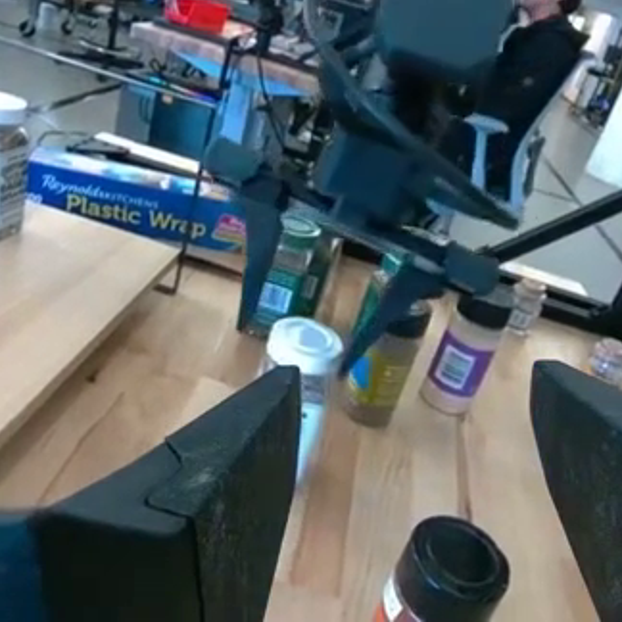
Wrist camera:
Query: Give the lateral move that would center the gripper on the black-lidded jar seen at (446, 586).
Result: 0.027 meters right
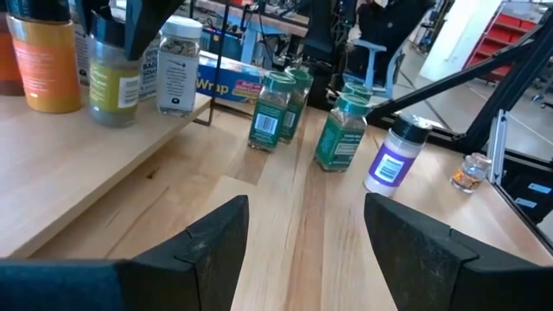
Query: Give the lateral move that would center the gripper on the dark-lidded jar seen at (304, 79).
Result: 0.027 meters right
